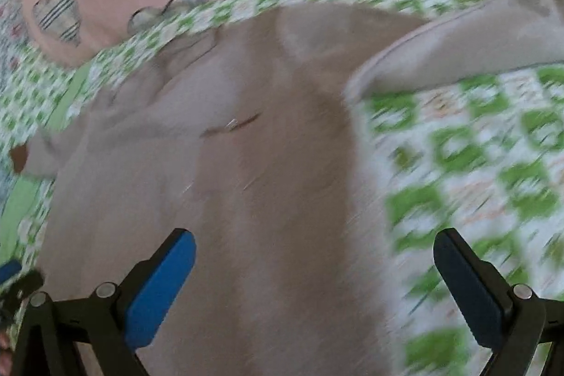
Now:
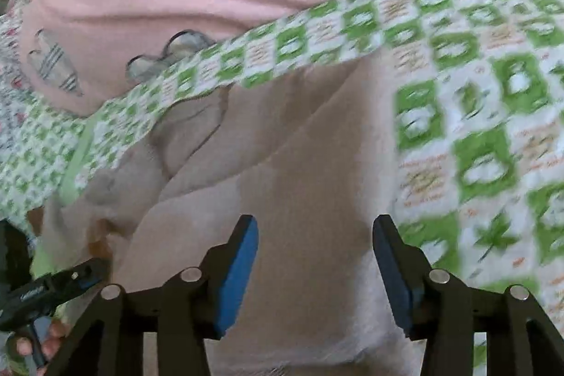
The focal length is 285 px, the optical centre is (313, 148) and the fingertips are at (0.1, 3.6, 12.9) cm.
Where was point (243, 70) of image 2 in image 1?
[231, 17]
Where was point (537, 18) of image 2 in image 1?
out of view
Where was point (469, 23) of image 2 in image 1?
out of view
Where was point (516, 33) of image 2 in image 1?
out of view
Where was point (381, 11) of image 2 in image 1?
out of view
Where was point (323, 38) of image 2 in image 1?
out of view
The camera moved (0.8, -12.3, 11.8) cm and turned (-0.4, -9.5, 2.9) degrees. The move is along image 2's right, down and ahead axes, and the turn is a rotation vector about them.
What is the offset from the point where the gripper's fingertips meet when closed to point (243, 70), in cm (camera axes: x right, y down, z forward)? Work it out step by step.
In image 1: (231, 17)
Lens distortion: too large to triangulate
Depth by eye ≈ 32.6 cm
Right of the camera ≈ -8.4 cm
Down from the camera ≈ -9.4 cm
Offset = (right, down, depth) - fingertips = (-8.4, -9.4, 32.6) - (0.1, 3.6, 12.9) = (-8.5, -13.0, 19.7) cm
Is that point where the fingertips would close? no
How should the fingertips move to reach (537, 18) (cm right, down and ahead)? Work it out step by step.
In image 1: out of view, so can't triangulate
Depth by eye ≈ 17.2 cm
Right of the camera ≈ 19.8 cm
Down from the camera ≈ -11.5 cm
Offset = (right, down, depth) - fingertips = (19.8, -11.5, 17.2) - (0.1, 3.6, 12.9) = (19.7, -15.1, 4.3) cm
Is that point where the fingertips would close? no
